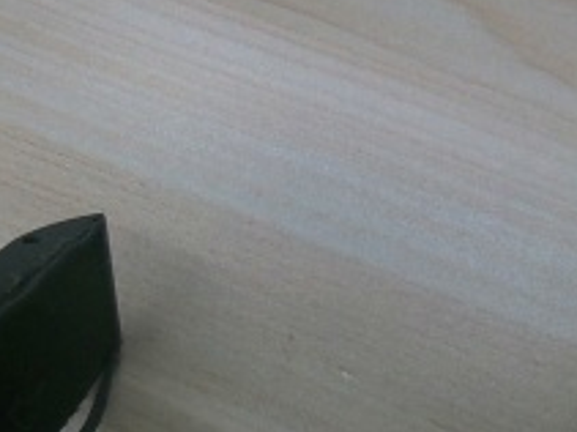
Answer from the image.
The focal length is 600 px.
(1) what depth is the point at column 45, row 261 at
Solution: 3 inches
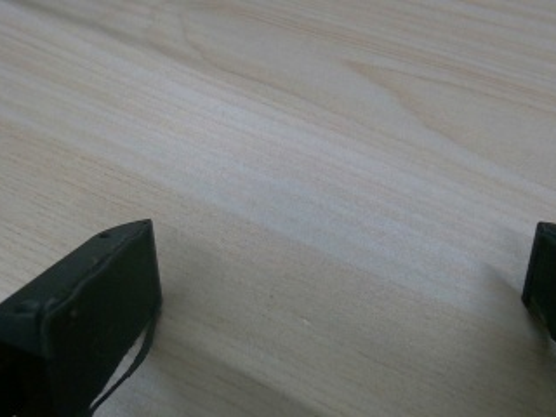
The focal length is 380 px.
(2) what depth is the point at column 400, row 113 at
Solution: 5 inches
